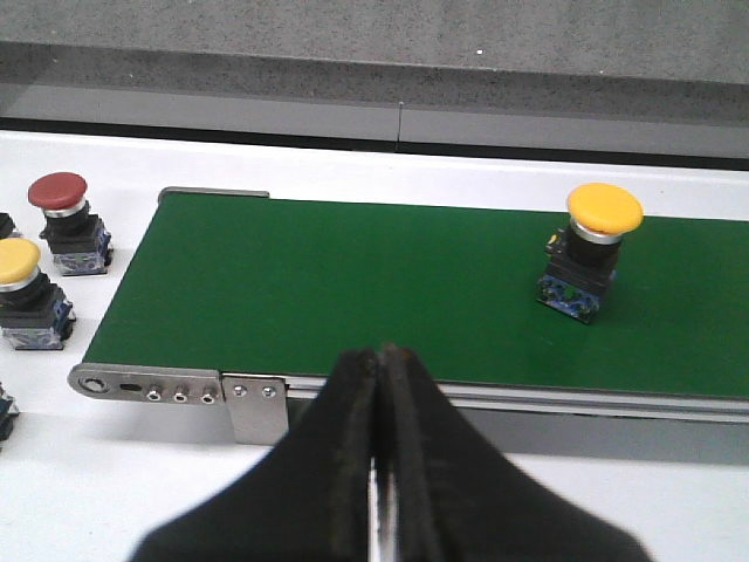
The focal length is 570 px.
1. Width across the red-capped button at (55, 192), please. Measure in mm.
37 mm.
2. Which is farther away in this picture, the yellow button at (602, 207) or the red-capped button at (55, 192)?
The red-capped button.
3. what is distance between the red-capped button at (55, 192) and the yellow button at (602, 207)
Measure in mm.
352 mm.
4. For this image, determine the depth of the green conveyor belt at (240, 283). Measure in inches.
13.4 in.
